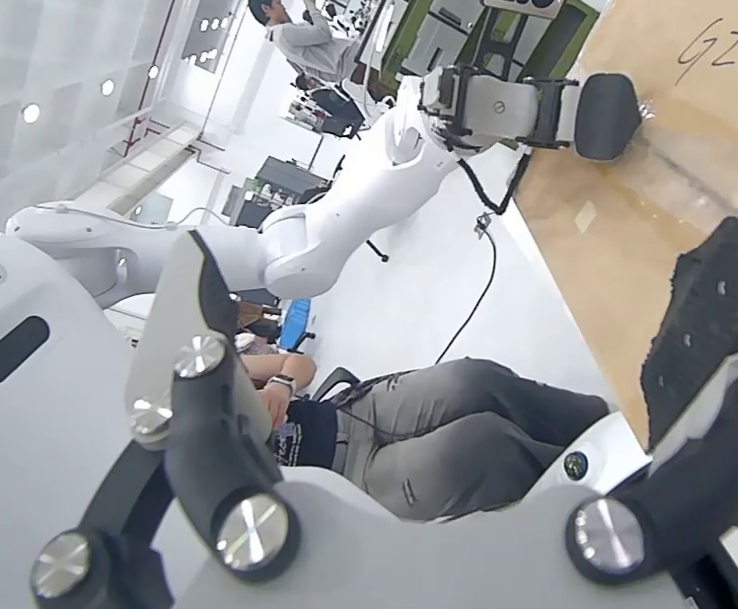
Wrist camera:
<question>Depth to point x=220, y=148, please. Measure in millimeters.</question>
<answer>roughly 6556 mm</answer>
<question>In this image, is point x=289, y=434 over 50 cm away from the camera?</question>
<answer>yes</answer>
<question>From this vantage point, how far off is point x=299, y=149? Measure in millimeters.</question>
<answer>roughly 6333 mm</answer>
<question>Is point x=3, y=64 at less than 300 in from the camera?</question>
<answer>yes</answer>
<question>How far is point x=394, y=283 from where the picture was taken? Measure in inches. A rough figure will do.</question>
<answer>roughly 130 in</answer>
